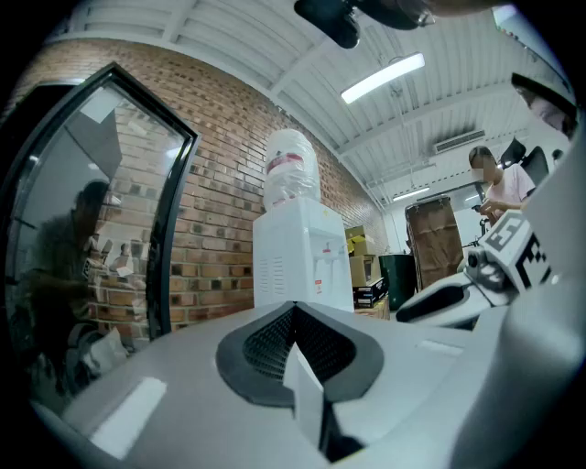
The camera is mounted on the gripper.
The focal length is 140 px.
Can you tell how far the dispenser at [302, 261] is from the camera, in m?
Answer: approximately 0.359 metres
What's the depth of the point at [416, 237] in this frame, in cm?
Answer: approximately 100.2 centimetres
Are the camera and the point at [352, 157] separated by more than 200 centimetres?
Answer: yes
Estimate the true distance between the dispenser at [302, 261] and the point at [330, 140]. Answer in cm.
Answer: approximately 297.7 centimetres
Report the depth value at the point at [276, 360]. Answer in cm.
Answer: approximately 7.6 centimetres
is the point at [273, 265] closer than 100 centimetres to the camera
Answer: yes
